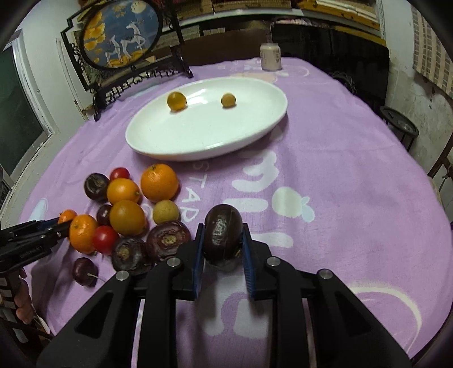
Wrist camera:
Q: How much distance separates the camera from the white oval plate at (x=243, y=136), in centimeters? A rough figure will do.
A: 17
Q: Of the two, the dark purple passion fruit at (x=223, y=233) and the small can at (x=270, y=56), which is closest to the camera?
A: dark purple passion fruit
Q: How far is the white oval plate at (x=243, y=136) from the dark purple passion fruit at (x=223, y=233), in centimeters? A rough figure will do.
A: 10
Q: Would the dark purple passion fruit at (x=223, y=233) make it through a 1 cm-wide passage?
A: No
